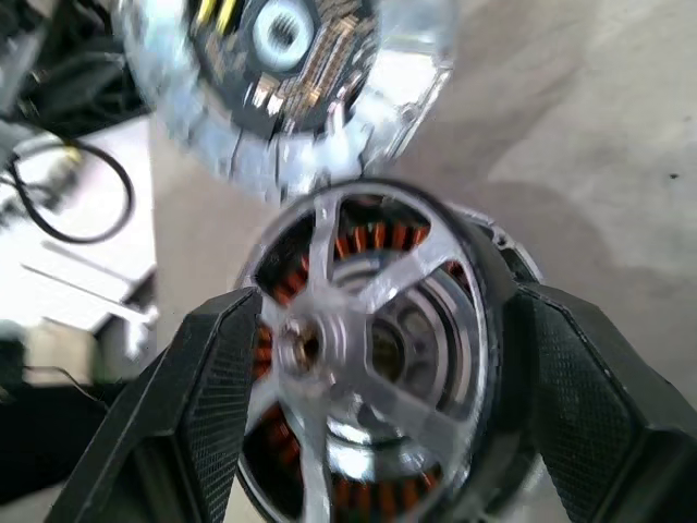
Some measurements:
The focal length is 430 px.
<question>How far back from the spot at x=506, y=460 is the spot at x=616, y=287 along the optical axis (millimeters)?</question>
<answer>About 21 millimetres.</answer>
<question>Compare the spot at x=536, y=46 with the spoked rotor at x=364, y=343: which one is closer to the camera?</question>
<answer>The spoked rotor at x=364, y=343.</answer>
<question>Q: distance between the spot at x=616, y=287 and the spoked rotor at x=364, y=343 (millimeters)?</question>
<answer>About 65 millimetres.</answer>
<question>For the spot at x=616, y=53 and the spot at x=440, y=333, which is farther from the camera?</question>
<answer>The spot at x=616, y=53.</answer>
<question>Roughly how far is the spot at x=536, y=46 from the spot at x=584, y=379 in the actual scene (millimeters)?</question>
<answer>About 122 millimetres.</answer>
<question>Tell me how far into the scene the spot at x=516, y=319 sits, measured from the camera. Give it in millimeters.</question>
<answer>About 83 millimetres.</answer>
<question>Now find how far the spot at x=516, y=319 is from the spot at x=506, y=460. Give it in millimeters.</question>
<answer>About 29 millimetres.</answer>
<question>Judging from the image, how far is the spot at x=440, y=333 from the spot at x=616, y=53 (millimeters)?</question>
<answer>About 104 millimetres.</answer>
